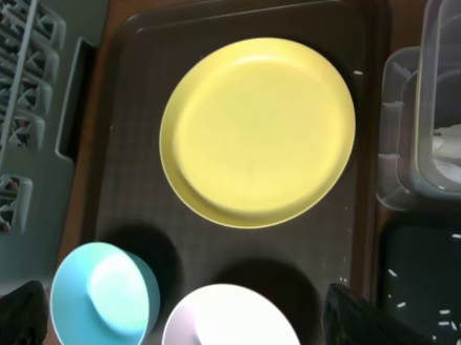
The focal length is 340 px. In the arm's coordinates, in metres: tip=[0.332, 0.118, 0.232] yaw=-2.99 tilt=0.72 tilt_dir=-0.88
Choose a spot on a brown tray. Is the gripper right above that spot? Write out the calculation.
Brown tray: at (285, 259)
Spot straight below the gripper: (292, 268)
Gap right in the image: about -0.005 m
Gap up in the image: about 0.008 m
Image right, in the arm's axes = (cos(yaw), sin(yaw)) = (cos(-2.99), sin(-2.99)) = (-0.989, -0.151)
Image up, in the arm's axes = (-sin(yaw), cos(yaw)) = (0.151, -0.989)
Move = gap right * image right + gap up * image up = -0.005 * (-0.989, -0.151) + 0.008 * (0.151, -0.989) = (0.006, -0.007) m
Goal = tip + move = (0.332, 0.118) + (0.006, -0.007) = (0.338, 0.111) m
Length of the move = sqrt(0.006^2 + (-0.007)^2) = 0.009 m
Lined up (within 0.02 m)? 0.009 < 0.02, so yes
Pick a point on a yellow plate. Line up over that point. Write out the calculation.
Yellow plate: at (258, 124)
Spot straight below the gripper: (292, 268)
Gap right in the image: about -0.024 m
Gap up in the image: about 0.138 m
Image right, in the arm's axes = (cos(yaw), sin(yaw)) = (cos(-2.99), sin(-2.99)) = (-0.989, -0.151)
Image up, in the arm's axes = (-sin(yaw), cos(yaw)) = (0.151, -0.989)
Move = gap right * image right + gap up * image up = -0.024 * (-0.989, -0.151) + 0.138 * (0.151, -0.989) = (0.045, -0.133) m
Goal = tip + move = (0.332, 0.118) + (0.045, -0.133) = (0.377, -0.015) m
Length of the move = sqrt(0.045^2 + (-0.133)^2) = 0.140 m
Lined up before the move (within 0.02 m)? 0.140 >= 0.02, so no
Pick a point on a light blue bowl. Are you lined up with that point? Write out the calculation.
Light blue bowl: at (105, 296)
Spot straight below the gripper: (292, 268)
Gap right in the image: about -0.203 m
Gap up in the image: about -0.037 m
Image right, in the arm's axes = (cos(yaw), sin(yaw)) = (cos(-2.99), sin(-2.99)) = (-0.989, -0.151)
Image up, in the arm's axes = (-sin(yaw), cos(yaw)) = (0.151, -0.989)
Move = gap right * image right + gap up * image up = -0.203 * (-0.989, -0.151) + (-0.037) * (0.151, -0.989) = (0.195, 0.067) m
Goal = tip + move = (0.332, 0.118) + (0.195, 0.067) = (0.527, 0.185) m
Length of the move = sqrt(0.195^2 + 0.067^2) = 0.206 m
Lined up (within 0.02 m)? 0.206 >= 0.02, so no
